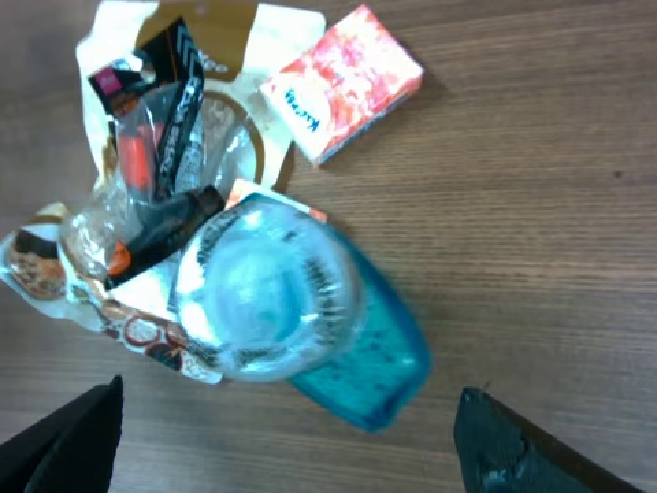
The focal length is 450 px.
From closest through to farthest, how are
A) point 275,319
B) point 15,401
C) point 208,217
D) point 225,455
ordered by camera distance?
point 275,319 < point 208,217 < point 225,455 < point 15,401

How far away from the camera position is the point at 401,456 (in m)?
0.227

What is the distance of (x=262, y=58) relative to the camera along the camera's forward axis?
0.880 feet

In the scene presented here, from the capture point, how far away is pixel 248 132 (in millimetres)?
263

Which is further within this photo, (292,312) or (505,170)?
(505,170)

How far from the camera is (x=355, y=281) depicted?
3.04 inches

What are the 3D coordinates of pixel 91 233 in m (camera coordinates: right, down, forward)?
(-0.139, -0.008, 0.247)

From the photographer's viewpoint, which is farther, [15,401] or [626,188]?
[15,401]

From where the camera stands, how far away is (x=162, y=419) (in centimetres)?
25.2

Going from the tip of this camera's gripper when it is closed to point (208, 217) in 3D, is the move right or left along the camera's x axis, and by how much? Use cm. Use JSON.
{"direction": "left", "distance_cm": 5.2}

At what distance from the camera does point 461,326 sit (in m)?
0.232

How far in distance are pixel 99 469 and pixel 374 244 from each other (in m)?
0.185

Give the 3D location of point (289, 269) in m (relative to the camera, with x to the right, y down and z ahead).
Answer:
(-0.006, 0.004, 0.071)

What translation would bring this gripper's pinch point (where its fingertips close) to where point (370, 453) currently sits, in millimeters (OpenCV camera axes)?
(30, 72, 135)

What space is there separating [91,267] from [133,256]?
54 mm

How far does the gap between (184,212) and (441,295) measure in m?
0.138

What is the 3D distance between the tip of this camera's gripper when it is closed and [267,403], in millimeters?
160

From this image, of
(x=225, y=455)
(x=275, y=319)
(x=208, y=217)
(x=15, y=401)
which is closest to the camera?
(x=275, y=319)

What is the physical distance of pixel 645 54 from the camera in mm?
239

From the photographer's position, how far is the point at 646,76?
0.779ft

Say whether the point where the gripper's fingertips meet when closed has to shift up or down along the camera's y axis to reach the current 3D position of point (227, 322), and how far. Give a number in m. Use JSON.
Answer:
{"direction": "up", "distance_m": 0.022}

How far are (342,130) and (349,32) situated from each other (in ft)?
0.177

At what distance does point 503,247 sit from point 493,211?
0.019 metres

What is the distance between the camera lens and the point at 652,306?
21.9cm

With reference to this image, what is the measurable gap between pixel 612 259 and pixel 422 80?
0.135m

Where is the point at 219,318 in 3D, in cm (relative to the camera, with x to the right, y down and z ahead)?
(-1.8, 1.2, 7.1)
